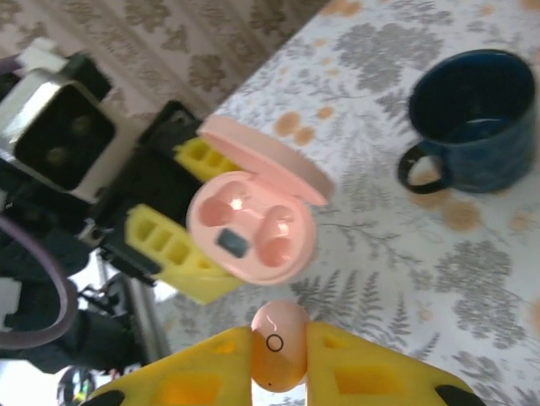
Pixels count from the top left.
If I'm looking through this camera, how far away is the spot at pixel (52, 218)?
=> 27.6 cm.
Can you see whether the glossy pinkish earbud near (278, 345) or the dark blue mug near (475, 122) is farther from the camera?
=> The dark blue mug.
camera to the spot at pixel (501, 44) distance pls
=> 38.9 cm.
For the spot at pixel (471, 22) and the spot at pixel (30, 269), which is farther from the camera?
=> The spot at pixel (471, 22).
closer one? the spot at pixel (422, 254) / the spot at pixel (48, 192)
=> The spot at pixel (48, 192).
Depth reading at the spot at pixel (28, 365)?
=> 57.7 cm.
